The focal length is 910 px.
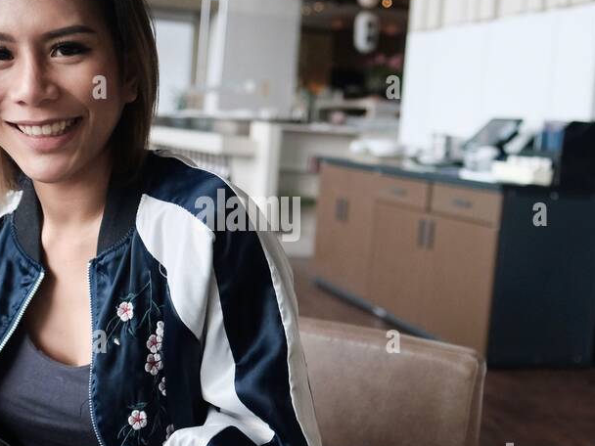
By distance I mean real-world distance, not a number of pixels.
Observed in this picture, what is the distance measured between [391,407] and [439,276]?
146 inches

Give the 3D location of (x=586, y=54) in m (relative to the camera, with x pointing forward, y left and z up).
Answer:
(4.97, -1.53, 0.89)

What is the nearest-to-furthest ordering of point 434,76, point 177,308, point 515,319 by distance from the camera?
1. point 177,308
2. point 515,319
3. point 434,76

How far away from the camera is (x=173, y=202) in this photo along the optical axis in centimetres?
108

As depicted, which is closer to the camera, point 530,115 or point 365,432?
point 365,432

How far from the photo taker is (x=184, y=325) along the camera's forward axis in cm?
101

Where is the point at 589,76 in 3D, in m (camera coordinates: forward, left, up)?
(4.97, -1.55, 0.77)

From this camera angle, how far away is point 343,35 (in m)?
14.4

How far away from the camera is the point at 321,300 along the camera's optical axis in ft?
20.2

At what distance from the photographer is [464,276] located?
470 centimetres

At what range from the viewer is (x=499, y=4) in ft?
19.3

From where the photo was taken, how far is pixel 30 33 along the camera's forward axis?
1.03m

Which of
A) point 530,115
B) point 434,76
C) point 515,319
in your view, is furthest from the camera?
point 434,76

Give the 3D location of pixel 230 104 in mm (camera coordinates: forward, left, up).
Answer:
(12455, 921, 1617)

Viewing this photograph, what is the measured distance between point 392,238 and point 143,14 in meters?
4.38

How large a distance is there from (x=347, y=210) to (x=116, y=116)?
505 cm

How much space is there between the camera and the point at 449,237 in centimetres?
483

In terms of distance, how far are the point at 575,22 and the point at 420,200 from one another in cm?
127

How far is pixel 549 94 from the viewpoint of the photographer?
5375 mm

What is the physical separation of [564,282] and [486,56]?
1.98 metres

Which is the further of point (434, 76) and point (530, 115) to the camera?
point (434, 76)

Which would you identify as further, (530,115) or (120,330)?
(530,115)

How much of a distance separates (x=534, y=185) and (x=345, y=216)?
1.86 m
